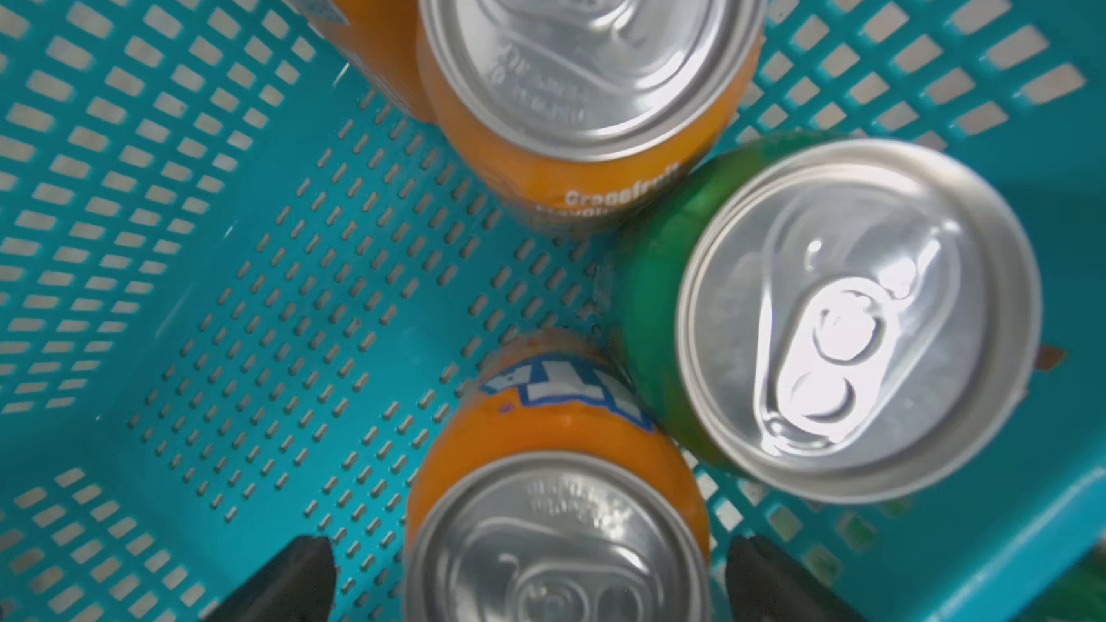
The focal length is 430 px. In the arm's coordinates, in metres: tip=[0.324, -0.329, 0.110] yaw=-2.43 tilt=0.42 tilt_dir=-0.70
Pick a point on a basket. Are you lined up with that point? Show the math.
Basket: at (50, 160)
Spot straight below the gripper: (517, 547)
Gap right in the picture ≈ -0.143 m
Gap up in the picture ≈ 0.090 m
Picture right, in the arm's axes = (cos(yaw), sin(yaw)) = (cos(-2.43), sin(-2.43)) = (-0.757, -0.653)
Picture up, in the arm's axes = (-sin(yaw), cos(yaw)) = (0.653, -0.757)
Move = gap right · picture right + gap up · picture up = -0.143 · (-0.757, -0.653) + 0.090 · (0.653, -0.757) = (0.167, 0.025) m
Target = tip + move = (0.324, -0.329) + (0.167, 0.025) = (0.491, -0.304) m
Distance to move = √(0.167² + 0.025²) = 0.169 m
Lined up (within 0.02 m)? 0.169 ≥ 0.02, so no
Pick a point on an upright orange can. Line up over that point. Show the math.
Upright orange can: at (558, 568)
Spot straight below the gripper: (517, 547)
Gap right in the picture ≈ 0.008 m
Gap up in the picture ≈ 0.010 m (measured in the arm's xy plane; from this camera angle, the point appears below the landing spot)
Picture right, in the arm's axes = (cos(yaw), sin(yaw)) = (cos(-2.43), sin(-2.43)) = (-0.757, -0.653)
Picture up, in the arm's axes = (-sin(yaw), cos(yaw)) = (0.653, -0.757)
Move = gap right · picture right + gap up · picture up = 0.008 · (-0.757, -0.653) + 0.010 · (0.653, -0.757) = (0.000, -0.013) m
Target = tip + move = (0.324, -0.329) + (0.000, -0.013) = (0.324, -0.342) m
Distance to move = √(0.000² + (-0.013)²) = 0.013 m
Lined up before the move (within 0.02 m)? 0.013 < 0.02, so yes
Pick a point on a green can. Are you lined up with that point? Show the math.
Green can: at (854, 322)
Spot straight below the gripper: (517, 547)
Gap right in the picture ≈ 0.054 m
Gap up in the picture ≈ 0.049 m
Picture right, in the arm's axes = (cos(yaw), sin(yaw)) = (cos(-2.43), sin(-2.43)) = (-0.757, -0.653)
Picture up, in the arm's axes = (-sin(yaw), cos(yaw)) = (0.653, -0.757)
Move = gap right · picture right + gap up · picture up = 0.054 · (-0.757, -0.653) + 0.049 · (0.653, -0.757) = (-0.009, -0.072) m
Target = tip + move = (0.324, -0.329) + (-0.009, -0.072) = (0.315, -0.401) m
Distance to move = √((-0.009)² + (-0.072)²) = 0.073 m
Lined up (within 0.02 m)? 0.073 ≥ 0.02, so no
